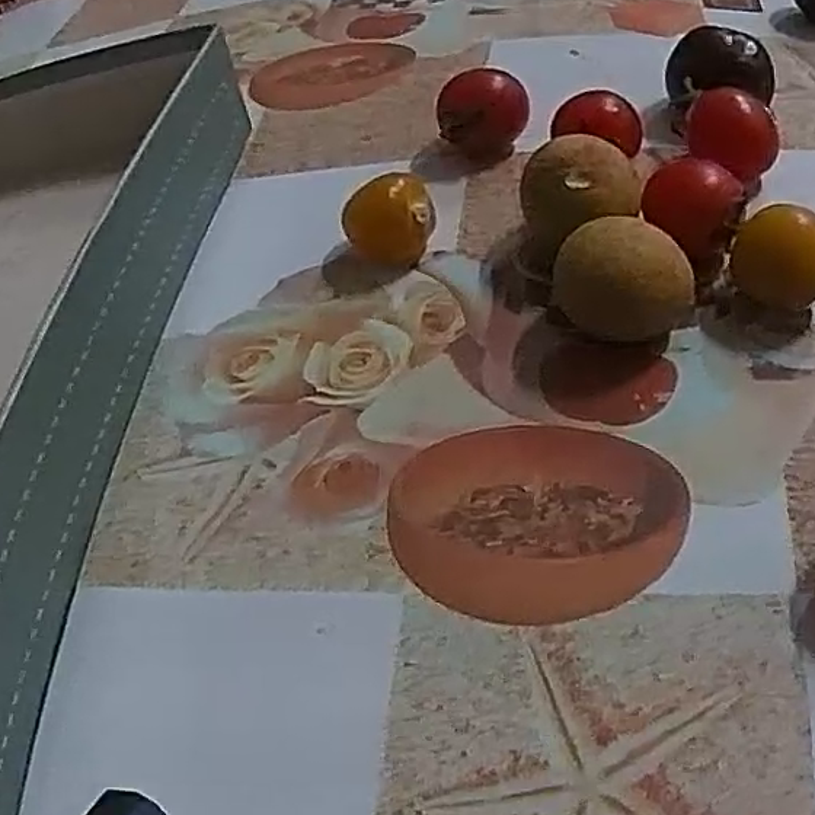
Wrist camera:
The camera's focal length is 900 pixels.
If the orange fruit at pixel [390, 220] is tapped gently on its left side as the camera sees it, so it shifts a bit, are the tan round fruit at pixel [625, 285] and the orange fruit at pixel [390, 220] closer together or further apart afterwards?
Closer together
Which edge of the photo, left or right, is the tan round fruit at pixel [625, 285] farther from?
Left
